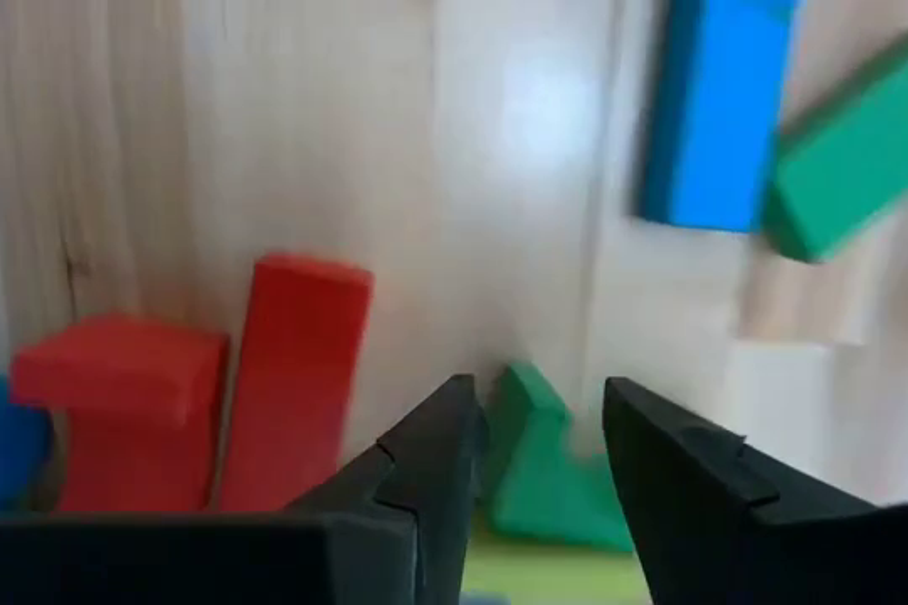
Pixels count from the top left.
EE-frame delta to the green bar located at (x=880, y=110) ... 8.1 cm to the right, 5.5 cm up, 3.9 cm forward
Vertical direction from the gripper's centerline to the blue bar located at (x=712, y=110) in wrist view ... up
gap fingertips the red block located at (x=115, y=404) ... 8.0 cm
fingertips to the green arch block located at (x=538, y=468) ... 0.0 cm to the left, 2.1 cm down, 0.5 cm forward
the red bar located at (x=291, y=404) fingertip range ... 5.5 cm
measured depth of the blue bar located at (x=712, y=110) ... 11.9 cm
